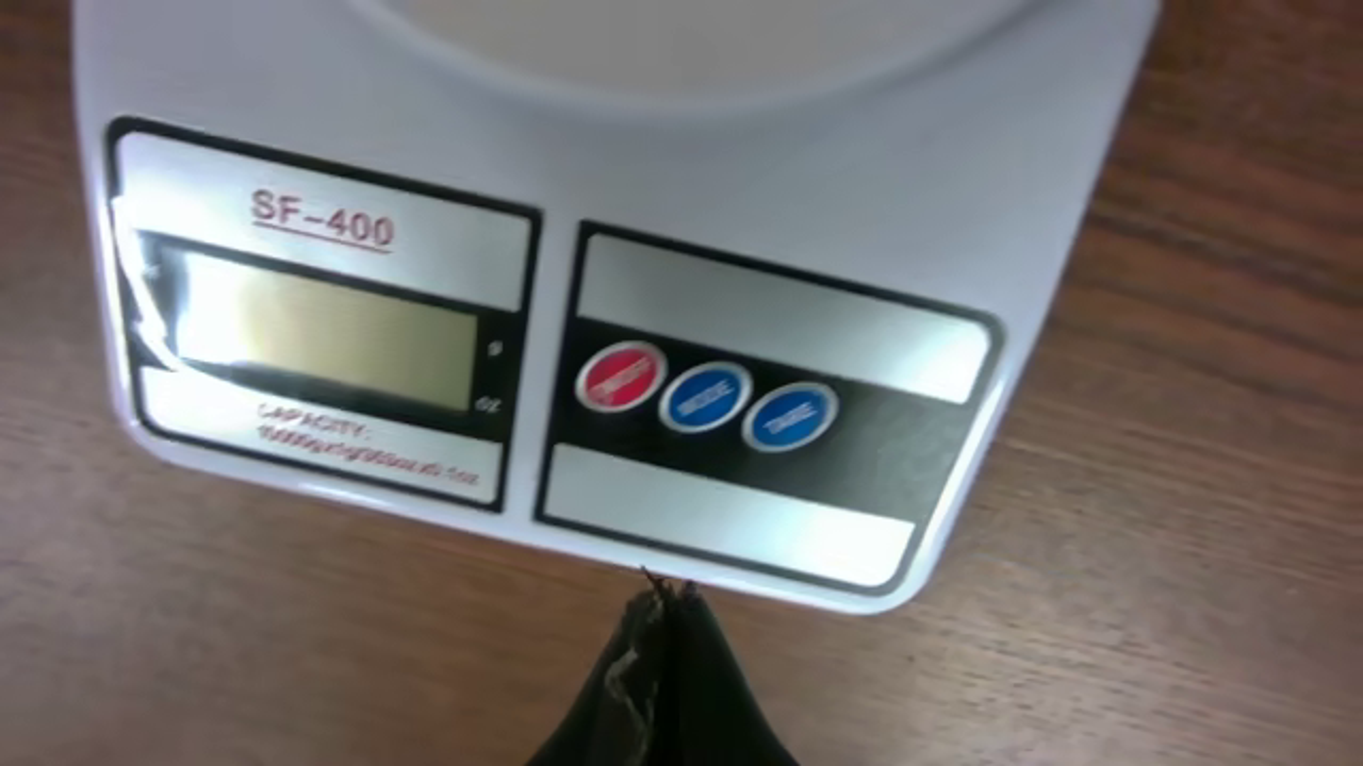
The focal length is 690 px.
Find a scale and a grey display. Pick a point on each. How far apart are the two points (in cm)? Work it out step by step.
Scale: pixel (855, 192), depth ≈ 10.2 cm
Grey display: pixel (320, 330), depth ≈ 11.5 cm
Offset across the image ≈ 8.8 cm
Depth offset = 11.5 − 10.2 = 1.3 cm
Total distance = √(offset across the image² + depth offset²) = √(8.8² + 1.3²) = 8.9 cm
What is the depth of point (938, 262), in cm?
10.5
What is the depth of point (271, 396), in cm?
12.1
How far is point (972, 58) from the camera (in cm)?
9.6
